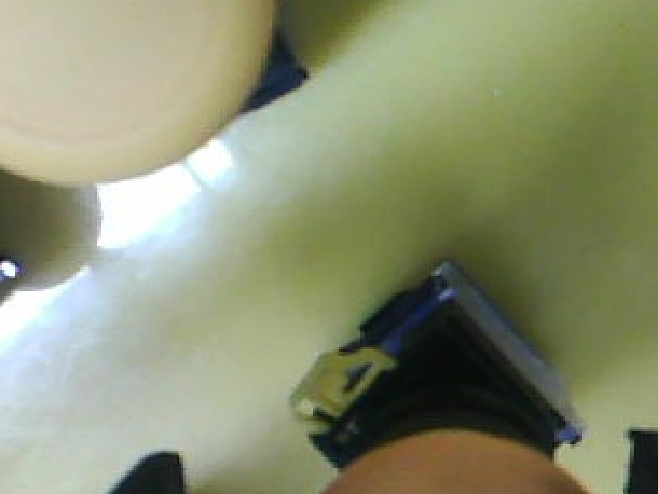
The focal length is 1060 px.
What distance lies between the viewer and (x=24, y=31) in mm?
111

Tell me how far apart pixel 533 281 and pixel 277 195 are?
49 millimetres

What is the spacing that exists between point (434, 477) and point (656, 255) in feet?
0.295

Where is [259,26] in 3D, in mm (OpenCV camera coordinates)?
(-7, -24, 114)

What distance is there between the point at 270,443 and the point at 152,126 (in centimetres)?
9.8

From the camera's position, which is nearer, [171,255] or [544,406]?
[544,406]

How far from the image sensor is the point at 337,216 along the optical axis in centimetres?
19.0

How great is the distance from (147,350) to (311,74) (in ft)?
0.190

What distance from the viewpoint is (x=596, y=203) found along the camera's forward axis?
0.188 meters

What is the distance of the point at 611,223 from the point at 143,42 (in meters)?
0.105

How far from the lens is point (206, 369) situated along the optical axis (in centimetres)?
19.6

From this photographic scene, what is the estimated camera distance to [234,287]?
0.193 metres

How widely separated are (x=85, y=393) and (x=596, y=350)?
0.307 ft

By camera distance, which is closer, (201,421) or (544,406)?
(544,406)

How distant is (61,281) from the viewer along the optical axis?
7.61 inches

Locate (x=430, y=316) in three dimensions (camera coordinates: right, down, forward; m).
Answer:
(0.016, 0.011, 0.162)

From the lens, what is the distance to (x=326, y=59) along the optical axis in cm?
18.5

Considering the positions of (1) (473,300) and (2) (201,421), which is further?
(2) (201,421)

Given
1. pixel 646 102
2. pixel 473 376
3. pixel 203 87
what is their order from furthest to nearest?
pixel 646 102, pixel 473 376, pixel 203 87

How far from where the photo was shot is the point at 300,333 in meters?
0.194

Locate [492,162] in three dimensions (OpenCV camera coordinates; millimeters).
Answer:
(29, -15, 187)

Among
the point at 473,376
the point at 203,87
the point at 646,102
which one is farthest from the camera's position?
the point at 646,102

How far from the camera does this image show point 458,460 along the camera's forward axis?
0.117 metres
